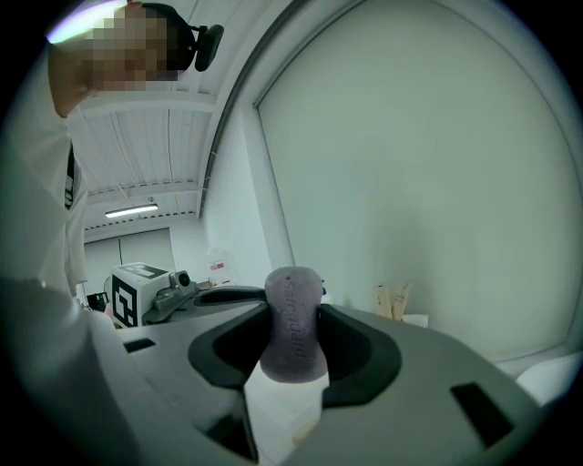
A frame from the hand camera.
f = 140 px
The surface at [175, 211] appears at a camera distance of 11 feet.
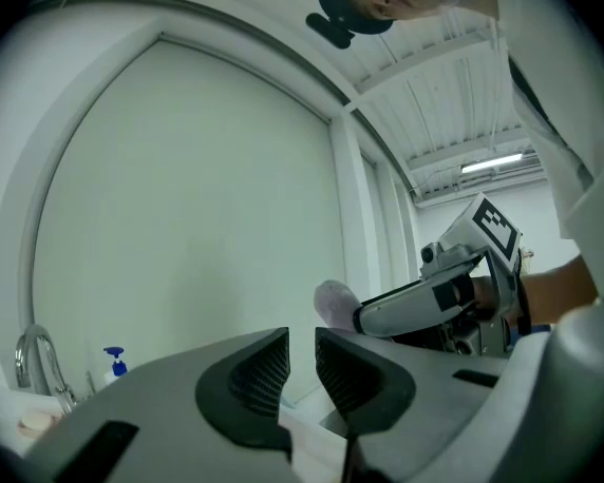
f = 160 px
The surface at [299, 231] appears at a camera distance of 3 feet.
